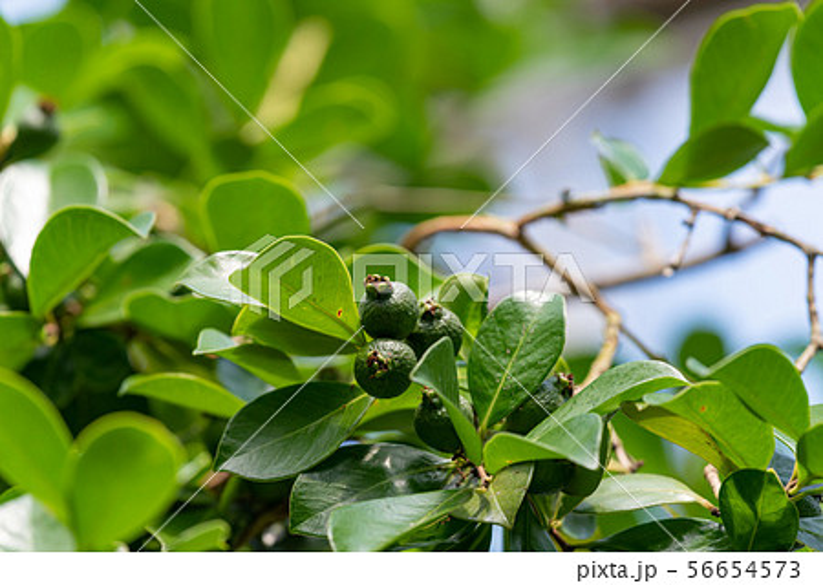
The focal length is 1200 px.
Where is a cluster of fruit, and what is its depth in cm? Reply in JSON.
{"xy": [405, 351], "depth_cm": 42.3}
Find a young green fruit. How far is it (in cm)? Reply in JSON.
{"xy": [540, 404], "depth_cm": 43.1}
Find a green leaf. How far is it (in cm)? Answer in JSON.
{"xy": [363, 481], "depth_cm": 43.2}
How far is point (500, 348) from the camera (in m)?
0.44
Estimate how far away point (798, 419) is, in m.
0.42
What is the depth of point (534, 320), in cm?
44.2
